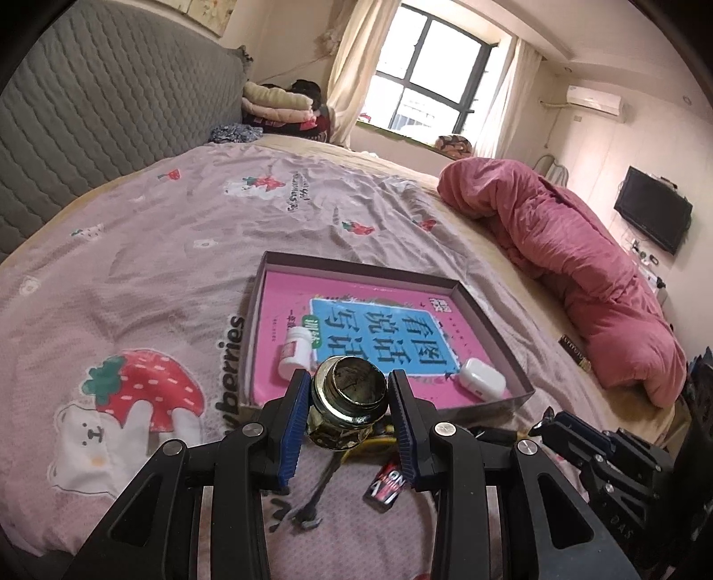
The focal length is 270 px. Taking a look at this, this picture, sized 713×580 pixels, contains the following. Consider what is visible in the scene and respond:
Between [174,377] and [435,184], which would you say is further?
[435,184]

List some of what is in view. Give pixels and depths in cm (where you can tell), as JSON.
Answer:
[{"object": "white earbud case", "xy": [481, 379], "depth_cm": 26.6}, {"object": "small brass-coloured metal jar", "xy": [347, 406], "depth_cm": 10.7}, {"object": "strawberry-print bedsheet", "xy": [178, 250], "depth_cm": 32.5}, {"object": "pink book", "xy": [370, 321], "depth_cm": 32.9}, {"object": "shallow tray", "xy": [521, 392]}, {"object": "white pill bottle", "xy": [294, 350], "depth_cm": 22.7}]

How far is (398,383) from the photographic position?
0.108 metres

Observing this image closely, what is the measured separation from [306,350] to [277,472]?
17.1cm

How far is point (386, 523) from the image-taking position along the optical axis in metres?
0.160

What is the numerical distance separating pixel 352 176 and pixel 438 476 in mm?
898

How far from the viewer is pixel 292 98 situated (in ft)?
4.686

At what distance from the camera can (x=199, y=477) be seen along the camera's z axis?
0.061m

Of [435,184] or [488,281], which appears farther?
[435,184]

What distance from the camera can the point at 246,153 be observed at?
80.1 centimetres

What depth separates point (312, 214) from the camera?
1.753 feet

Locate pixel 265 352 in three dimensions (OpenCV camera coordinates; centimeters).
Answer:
(-8.2, 4.4, 24.9)

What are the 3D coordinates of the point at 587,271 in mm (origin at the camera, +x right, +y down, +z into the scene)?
(557, -80, 470)

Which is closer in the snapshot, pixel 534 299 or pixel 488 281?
pixel 488 281

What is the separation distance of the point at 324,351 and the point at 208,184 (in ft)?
1.677

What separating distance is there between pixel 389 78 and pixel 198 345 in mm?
3795

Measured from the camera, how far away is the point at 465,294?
0.408 metres

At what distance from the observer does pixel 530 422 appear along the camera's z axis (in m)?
0.257
